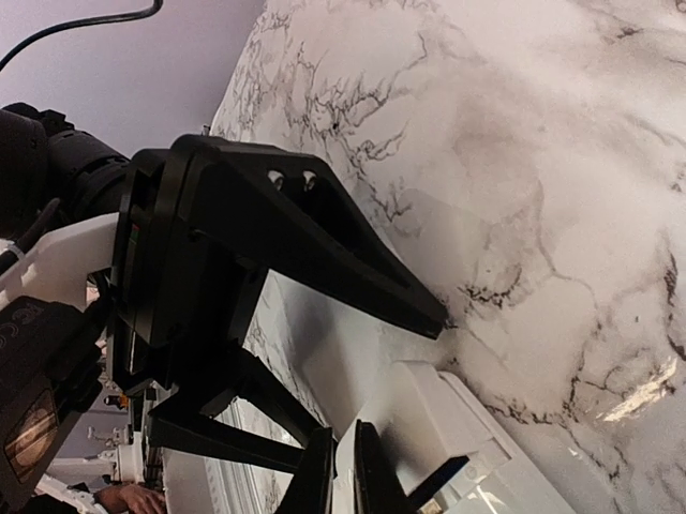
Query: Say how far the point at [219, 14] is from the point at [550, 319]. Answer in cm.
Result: It's about 57.7 centimeters.
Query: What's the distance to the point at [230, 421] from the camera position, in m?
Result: About 0.261 meters from the camera.
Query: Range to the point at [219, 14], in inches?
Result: I'd estimate 17.9 inches.
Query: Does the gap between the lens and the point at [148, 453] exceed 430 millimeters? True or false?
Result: True
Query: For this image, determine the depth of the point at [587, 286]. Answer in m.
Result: 0.073 meters or so.
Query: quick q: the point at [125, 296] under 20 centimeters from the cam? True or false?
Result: True
